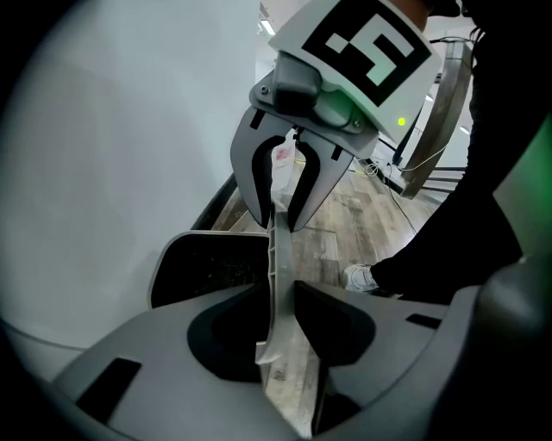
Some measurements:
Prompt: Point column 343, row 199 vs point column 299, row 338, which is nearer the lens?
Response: Point column 299, row 338 is nearer.

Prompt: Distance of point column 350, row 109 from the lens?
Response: I'd estimate 71mm.

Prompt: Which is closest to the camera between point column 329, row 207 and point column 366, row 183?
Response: The closer one is point column 329, row 207.

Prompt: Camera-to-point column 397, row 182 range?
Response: 851mm, roughly.

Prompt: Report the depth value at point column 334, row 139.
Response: Depth: 89mm.

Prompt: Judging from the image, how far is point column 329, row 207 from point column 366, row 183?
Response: approx 510mm

